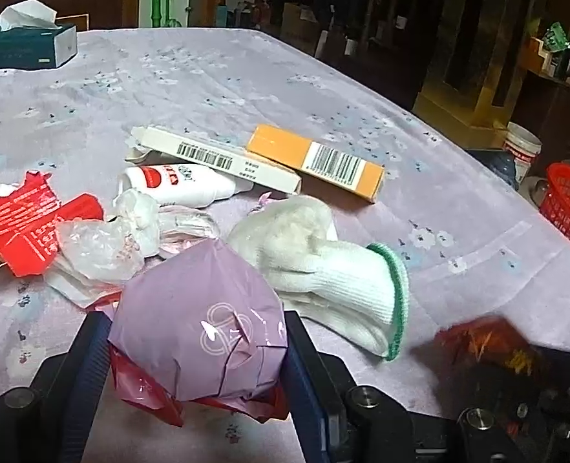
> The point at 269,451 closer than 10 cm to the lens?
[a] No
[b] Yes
a
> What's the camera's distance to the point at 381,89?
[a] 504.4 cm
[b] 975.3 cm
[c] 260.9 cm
c
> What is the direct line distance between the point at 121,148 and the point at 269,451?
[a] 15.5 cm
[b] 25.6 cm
b
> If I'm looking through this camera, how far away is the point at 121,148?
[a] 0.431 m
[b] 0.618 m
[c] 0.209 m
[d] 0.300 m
d
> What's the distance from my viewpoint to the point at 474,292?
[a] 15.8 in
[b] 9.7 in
b
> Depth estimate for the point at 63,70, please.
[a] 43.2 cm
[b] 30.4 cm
a
